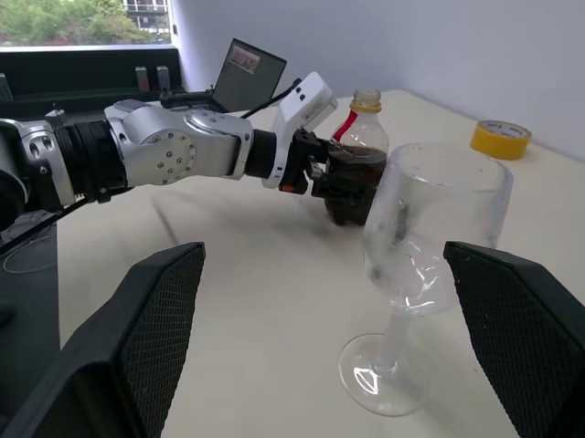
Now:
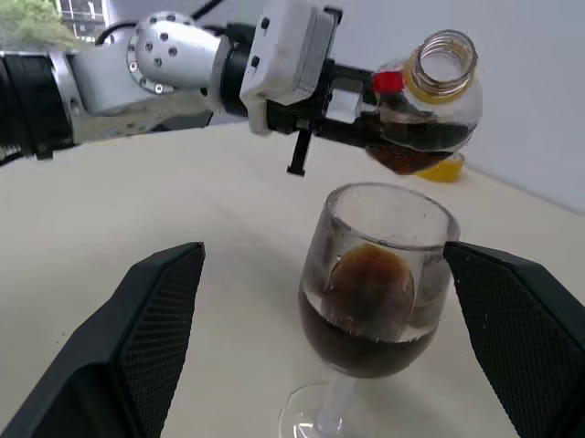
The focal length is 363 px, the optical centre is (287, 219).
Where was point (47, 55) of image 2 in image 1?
moved
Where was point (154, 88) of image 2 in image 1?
moved
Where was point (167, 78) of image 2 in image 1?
moved
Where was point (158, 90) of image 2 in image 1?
moved
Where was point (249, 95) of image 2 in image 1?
moved
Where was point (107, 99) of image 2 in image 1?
moved
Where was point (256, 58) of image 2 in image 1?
moved
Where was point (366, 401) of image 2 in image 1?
[420, 351]
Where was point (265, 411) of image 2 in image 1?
[327, 352]
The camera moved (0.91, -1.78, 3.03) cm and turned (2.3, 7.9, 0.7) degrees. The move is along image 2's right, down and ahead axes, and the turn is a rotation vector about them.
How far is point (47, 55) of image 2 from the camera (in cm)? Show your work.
In image 1: it moved, so can't triangulate
Estimated depth ≈ 23.4 cm
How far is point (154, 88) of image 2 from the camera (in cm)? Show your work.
In image 1: it moved, so can't triangulate
Estimated depth ≈ 23.3 cm
